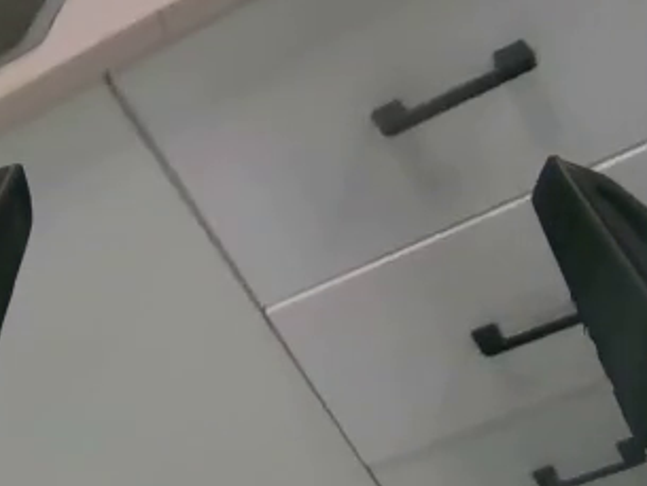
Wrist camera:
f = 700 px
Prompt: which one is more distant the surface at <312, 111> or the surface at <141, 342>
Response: Farther: the surface at <141, 342>

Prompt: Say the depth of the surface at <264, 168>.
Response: Around 47.2 cm.

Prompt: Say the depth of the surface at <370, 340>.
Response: The camera is 57.8 cm from the surface at <370, 340>.

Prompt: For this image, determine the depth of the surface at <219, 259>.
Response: 50.8 cm.

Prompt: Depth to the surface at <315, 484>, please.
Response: 67.4 cm.

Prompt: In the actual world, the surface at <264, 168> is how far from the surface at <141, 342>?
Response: Close to 17.9 cm.

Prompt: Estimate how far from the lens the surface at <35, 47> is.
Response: Estimated at 46.1 cm.

